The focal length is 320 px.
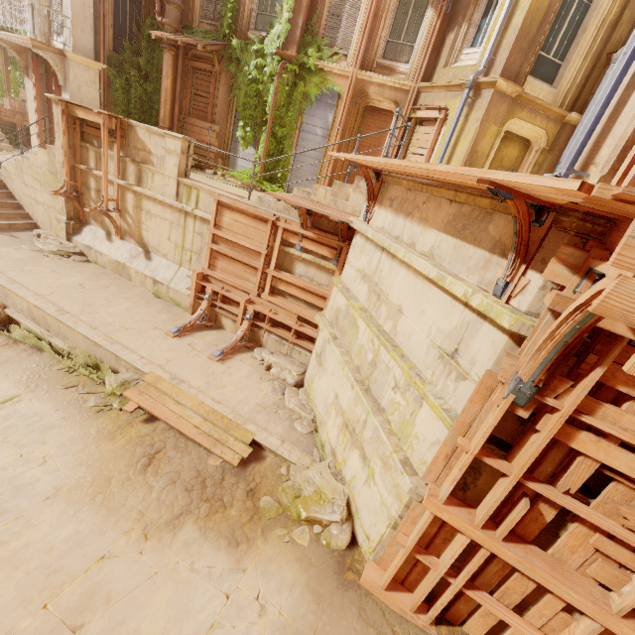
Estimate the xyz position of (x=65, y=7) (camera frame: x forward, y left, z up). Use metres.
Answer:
(11.52, 9.12, 11.25)

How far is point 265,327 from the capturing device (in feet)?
27.9

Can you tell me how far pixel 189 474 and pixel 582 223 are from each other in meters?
6.02

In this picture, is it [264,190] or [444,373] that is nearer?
[444,373]

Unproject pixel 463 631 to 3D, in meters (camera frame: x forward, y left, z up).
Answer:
(3.77, -1.74, -3.72)

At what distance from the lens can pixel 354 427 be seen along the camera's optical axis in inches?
206

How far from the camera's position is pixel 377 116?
11812 millimetres

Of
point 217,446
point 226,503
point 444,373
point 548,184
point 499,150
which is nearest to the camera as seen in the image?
point 548,184

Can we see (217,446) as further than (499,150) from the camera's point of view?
No

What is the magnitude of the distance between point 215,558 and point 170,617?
756mm

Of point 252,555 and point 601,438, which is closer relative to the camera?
point 601,438

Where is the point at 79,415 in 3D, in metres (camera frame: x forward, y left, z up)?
(6.25, 4.68, -1.93)

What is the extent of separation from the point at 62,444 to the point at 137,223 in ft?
22.7

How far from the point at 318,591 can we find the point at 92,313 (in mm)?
7992

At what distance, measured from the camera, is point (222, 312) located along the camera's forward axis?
353 inches

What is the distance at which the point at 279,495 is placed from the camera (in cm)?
532

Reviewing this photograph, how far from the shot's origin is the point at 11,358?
7.50 meters

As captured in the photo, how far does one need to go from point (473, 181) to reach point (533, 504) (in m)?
3.08

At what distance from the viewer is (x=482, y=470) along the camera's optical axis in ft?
10.8

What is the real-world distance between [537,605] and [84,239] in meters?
13.8

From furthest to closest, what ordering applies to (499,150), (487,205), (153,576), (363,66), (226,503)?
(363,66)
(499,150)
(226,503)
(153,576)
(487,205)

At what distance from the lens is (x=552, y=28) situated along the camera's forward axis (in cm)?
876

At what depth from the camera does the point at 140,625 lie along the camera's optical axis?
3.50 meters
